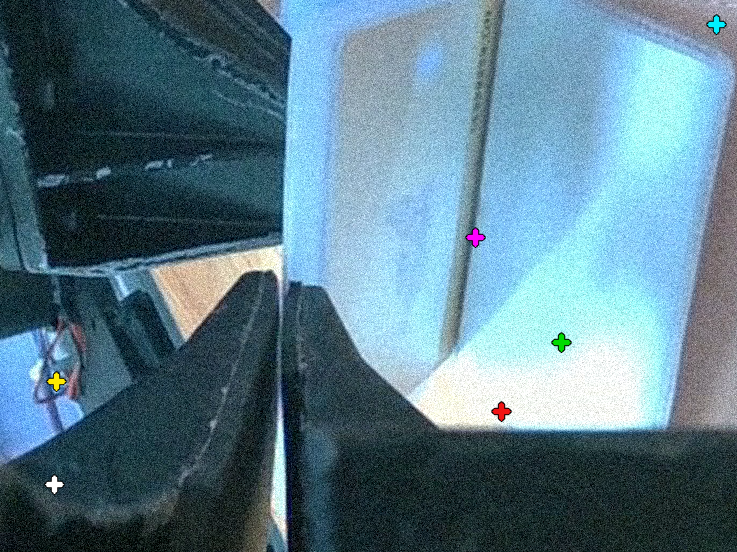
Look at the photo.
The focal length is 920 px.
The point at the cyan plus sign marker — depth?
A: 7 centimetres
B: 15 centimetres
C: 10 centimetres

B

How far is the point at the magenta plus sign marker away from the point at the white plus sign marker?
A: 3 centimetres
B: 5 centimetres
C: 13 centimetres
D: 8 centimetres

C

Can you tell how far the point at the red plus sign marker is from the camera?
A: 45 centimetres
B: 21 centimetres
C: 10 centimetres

B

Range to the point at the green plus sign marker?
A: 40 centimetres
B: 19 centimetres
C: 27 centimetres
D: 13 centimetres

B

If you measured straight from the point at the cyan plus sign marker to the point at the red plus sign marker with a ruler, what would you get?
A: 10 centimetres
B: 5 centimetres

A

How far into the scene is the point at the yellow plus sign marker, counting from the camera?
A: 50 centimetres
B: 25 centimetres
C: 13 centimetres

A

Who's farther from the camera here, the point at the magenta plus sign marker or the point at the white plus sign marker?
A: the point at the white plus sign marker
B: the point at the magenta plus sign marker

B

